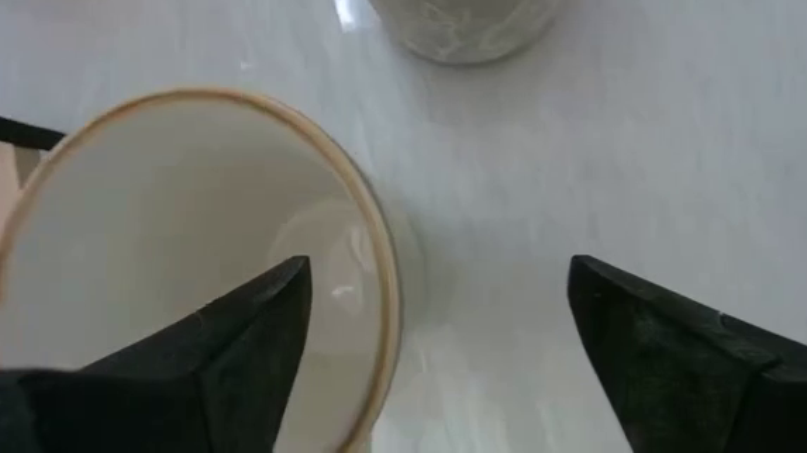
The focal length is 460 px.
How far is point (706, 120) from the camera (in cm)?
18.7
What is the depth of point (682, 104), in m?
0.19
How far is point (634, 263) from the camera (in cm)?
18.6
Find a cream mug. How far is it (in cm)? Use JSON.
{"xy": [161, 228], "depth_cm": 14.2}
